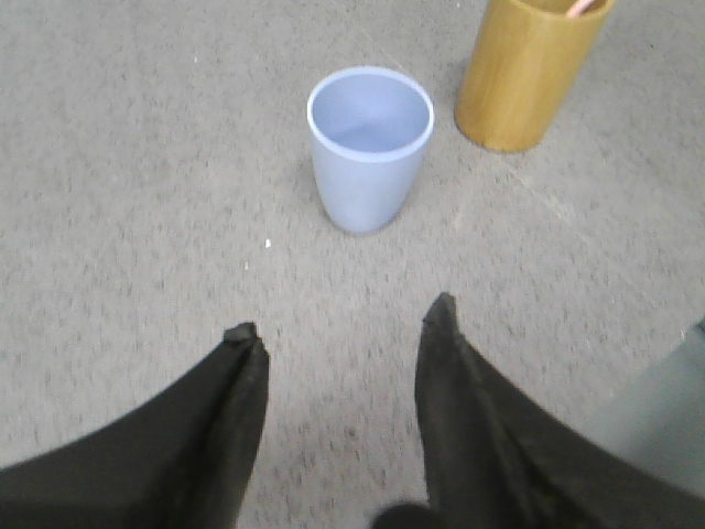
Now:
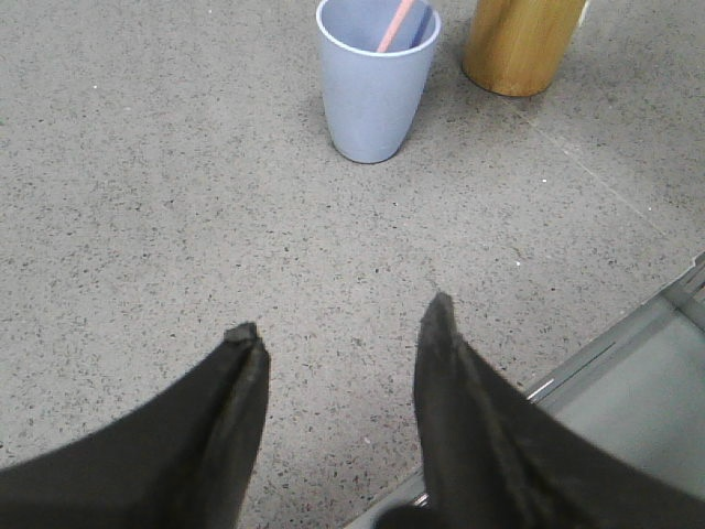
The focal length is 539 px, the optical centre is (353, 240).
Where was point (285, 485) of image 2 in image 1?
out of view
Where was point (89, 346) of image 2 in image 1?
hidden
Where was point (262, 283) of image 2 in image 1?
hidden
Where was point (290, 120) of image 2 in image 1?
[280, 186]
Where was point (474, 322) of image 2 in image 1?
hidden
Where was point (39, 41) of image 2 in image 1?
[20, 100]
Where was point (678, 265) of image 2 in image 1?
[669, 341]
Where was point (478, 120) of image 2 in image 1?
[471, 181]
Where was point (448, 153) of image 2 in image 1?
[441, 219]
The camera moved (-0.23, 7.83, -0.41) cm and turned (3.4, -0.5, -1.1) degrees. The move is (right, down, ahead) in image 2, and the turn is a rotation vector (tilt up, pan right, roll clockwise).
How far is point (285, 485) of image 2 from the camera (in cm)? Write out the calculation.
In image 1: out of view, so can't triangulate
Depth: about 27.7 cm
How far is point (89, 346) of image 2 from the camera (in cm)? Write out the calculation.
In image 1: hidden, so can't triangulate
Depth: about 31.5 cm
